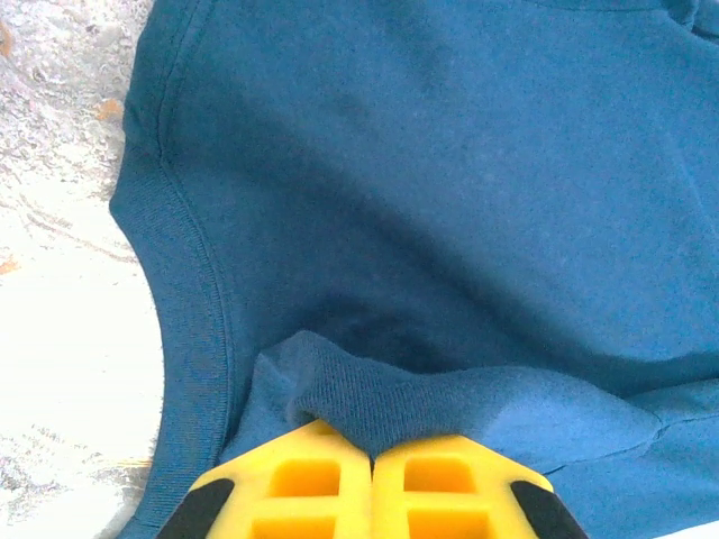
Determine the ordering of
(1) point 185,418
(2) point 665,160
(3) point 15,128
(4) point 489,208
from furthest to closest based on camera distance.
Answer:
(2) point 665,160 → (4) point 489,208 → (1) point 185,418 → (3) point 15,128

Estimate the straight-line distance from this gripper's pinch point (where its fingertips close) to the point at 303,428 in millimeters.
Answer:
18

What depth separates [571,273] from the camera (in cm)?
22.3

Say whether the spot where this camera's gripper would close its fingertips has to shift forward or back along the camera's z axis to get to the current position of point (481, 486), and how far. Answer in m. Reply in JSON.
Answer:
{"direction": "back", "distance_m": 0.031}

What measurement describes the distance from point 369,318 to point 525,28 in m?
0.147

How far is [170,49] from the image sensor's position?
14.9 cm

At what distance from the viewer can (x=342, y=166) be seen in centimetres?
17.7

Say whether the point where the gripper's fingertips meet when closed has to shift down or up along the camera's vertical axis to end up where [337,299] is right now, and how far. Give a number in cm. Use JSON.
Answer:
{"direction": "up", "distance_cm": 2.3}

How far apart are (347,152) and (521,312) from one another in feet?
0.374

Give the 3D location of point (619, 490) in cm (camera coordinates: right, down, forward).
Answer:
(14.1, 12.2, 24.1)

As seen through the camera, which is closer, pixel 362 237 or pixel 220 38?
pixel 220 38

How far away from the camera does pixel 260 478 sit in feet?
0.211

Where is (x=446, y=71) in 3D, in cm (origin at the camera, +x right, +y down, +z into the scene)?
(3.5, -8.5, 18.7)

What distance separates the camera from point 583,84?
0.688 feet

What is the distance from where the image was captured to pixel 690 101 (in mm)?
231

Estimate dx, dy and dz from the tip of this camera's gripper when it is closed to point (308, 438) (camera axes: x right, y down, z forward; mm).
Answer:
(-11, -6, -16)

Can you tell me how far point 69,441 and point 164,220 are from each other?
8.8 cm

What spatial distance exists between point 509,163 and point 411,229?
0.189ft

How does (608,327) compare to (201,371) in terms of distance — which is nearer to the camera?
(201,371)

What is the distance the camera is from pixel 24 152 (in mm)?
143

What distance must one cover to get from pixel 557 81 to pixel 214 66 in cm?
15.3

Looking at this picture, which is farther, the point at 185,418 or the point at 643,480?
the point at 643,480

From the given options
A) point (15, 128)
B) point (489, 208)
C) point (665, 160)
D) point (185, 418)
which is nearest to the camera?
point (15, 128)

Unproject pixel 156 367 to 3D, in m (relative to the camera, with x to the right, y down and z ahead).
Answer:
(-0.078, 0.037, 0.164)

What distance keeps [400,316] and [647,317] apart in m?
0.151

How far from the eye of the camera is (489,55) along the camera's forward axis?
0.192m

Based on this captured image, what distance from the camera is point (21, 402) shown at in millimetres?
152
